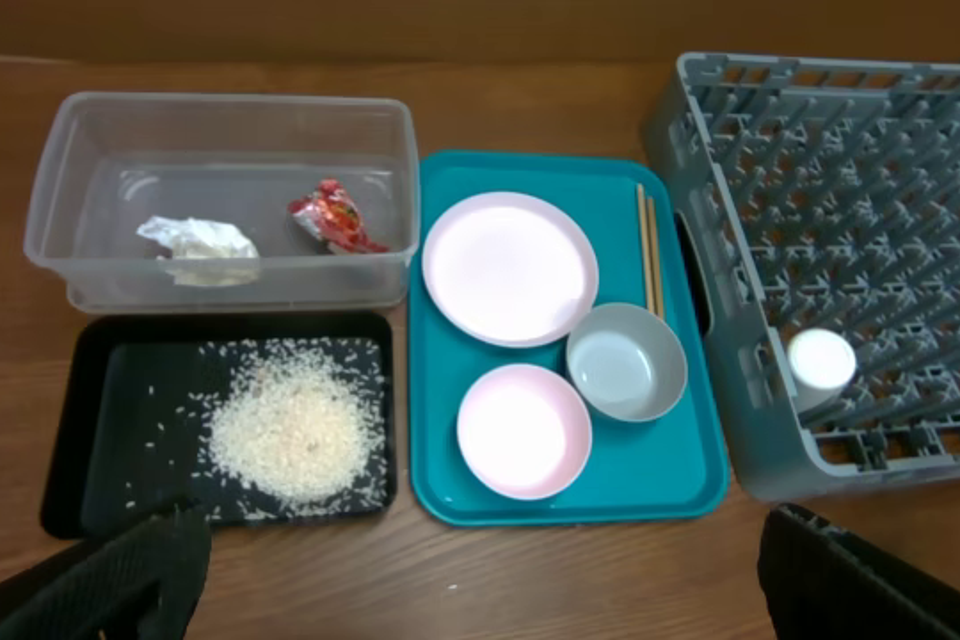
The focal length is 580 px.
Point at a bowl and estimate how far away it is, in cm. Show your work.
Position in the image: (624, 356)
Endpoints: (583, 319), (671, 407)
Apparent size = √((671 − 583)² + (407 − 319)²) = 124 px
Real size ≈ 12.0 cm
Distance = focal length × real size ÷ apparent size = 580 × 12.0 ÷ 124 = 56.1 cm
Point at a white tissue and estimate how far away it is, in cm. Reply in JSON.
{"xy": [198, 239], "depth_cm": 53.2}
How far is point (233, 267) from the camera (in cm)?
47.5
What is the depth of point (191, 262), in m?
0.465
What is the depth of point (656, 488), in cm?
55.0
